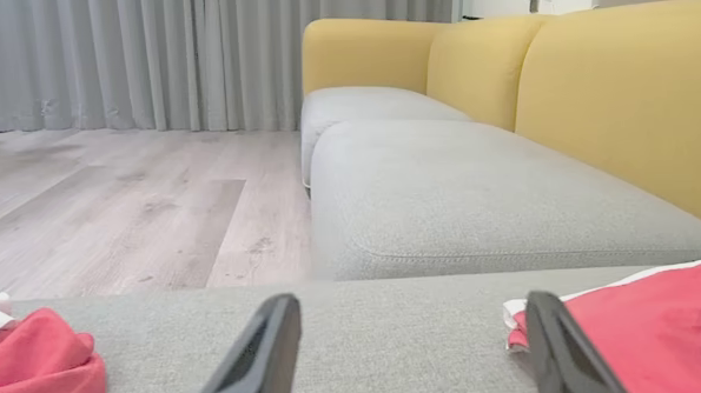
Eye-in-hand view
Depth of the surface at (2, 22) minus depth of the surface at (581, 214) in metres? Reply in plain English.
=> Relative to the surface at (581, 214), the surface at (2, 22) is further back by 2.80m.
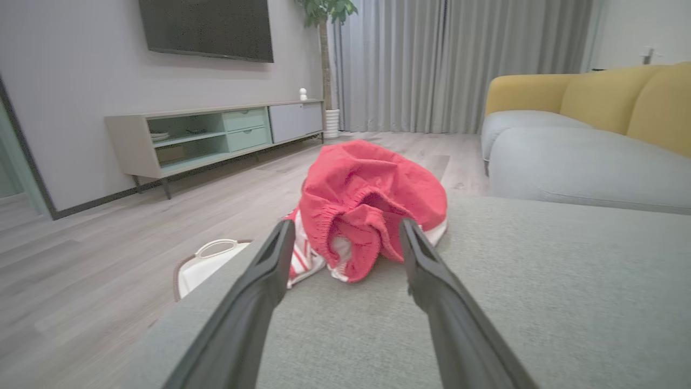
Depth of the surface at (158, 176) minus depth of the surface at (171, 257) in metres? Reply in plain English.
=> Relative to the surface at (171, 257), the surface at (158, 176) is further back by 0.51m.
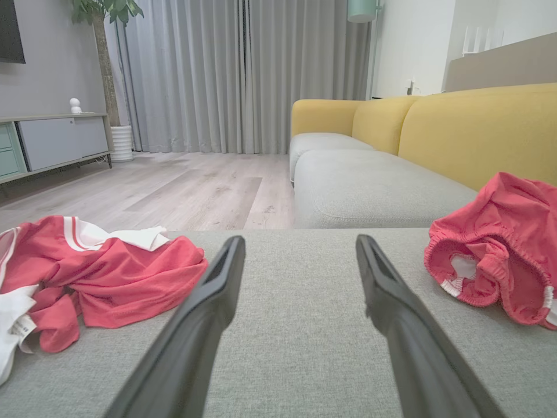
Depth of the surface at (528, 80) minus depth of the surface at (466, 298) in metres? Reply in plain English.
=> Relative to the surface at (466, 298), the surface at (528, 80) is further back by 0.80m.
